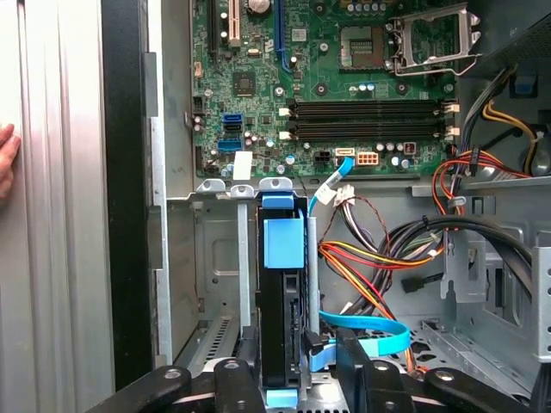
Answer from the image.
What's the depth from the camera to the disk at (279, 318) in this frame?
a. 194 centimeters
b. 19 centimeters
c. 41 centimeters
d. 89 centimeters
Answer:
b. 19 centimeters
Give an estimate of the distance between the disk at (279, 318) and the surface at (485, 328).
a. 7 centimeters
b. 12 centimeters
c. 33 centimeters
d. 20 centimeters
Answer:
d. 20 centimeters
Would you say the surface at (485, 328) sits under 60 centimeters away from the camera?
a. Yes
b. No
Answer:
a. Yes
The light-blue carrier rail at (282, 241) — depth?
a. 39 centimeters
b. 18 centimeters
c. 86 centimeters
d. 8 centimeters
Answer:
b. 18 centimeters
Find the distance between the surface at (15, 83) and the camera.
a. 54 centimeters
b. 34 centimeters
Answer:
b. 34 centimeters
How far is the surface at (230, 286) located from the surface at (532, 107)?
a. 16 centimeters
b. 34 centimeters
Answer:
b. 34 centimeters
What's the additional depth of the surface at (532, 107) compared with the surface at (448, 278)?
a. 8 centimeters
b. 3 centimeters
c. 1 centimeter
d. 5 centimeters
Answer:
d. 5 centimeters
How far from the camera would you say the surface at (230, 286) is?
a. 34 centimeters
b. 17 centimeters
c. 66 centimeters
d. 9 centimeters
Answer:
a. 34 centimeters
